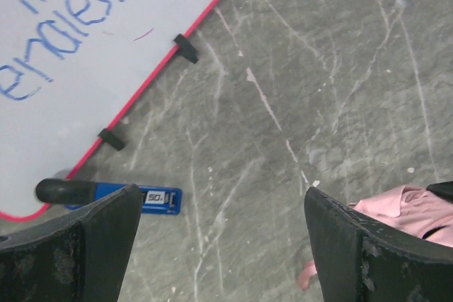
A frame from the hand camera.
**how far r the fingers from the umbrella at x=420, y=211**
0.210 m

